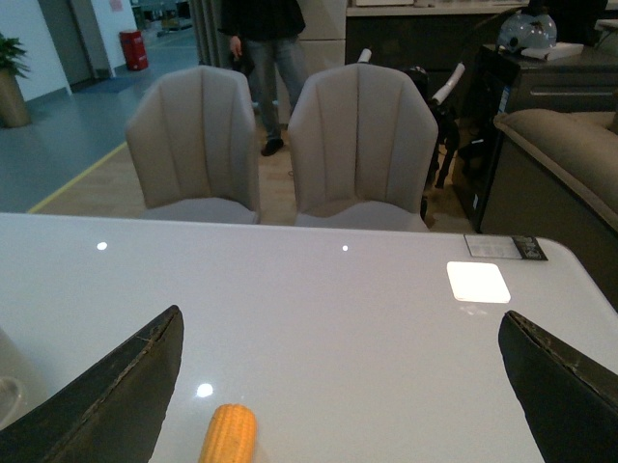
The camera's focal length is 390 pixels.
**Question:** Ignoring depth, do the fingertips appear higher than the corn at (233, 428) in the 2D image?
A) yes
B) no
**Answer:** A) yes

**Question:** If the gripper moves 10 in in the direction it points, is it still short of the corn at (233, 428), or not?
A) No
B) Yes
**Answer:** A) No

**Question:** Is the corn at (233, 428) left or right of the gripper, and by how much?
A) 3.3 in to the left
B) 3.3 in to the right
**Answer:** A) 3.3 in to the left

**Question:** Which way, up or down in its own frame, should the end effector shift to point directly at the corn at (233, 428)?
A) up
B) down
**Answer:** B) down

